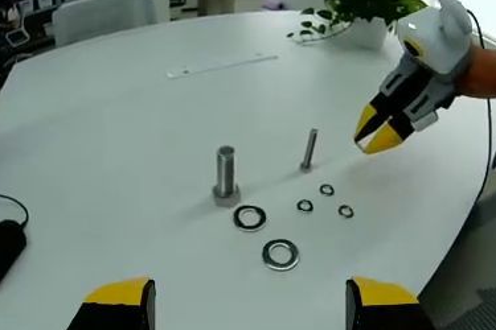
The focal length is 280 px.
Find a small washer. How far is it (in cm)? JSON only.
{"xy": [279, 243], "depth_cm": 27.4}
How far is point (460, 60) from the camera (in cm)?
20.8
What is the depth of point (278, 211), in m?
0.308
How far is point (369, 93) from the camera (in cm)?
57.7
